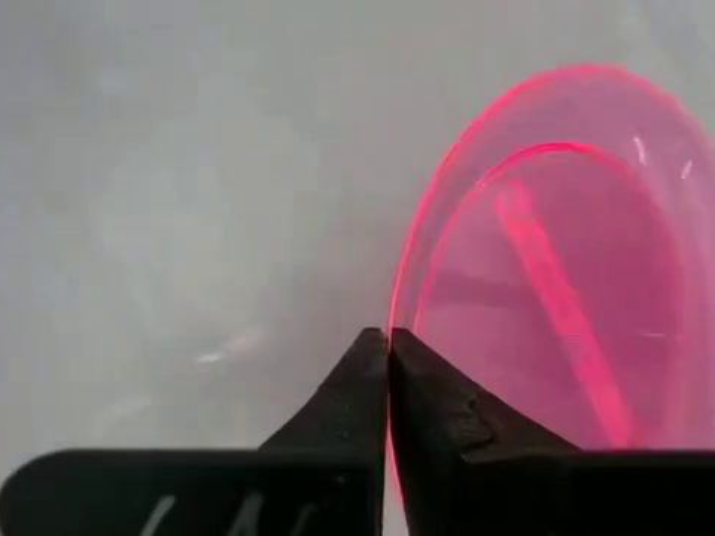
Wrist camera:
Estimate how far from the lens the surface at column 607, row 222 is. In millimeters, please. Approximately 181 mm.
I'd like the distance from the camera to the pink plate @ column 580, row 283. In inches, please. 6.9 in, roughly.
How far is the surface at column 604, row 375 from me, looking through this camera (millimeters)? Its depth is about 175 mm.
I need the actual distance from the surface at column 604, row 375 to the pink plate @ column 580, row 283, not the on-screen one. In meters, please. Close to 0.034 m.
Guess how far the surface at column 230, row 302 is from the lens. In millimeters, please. It's about 165 mm away.
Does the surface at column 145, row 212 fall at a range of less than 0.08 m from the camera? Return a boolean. False
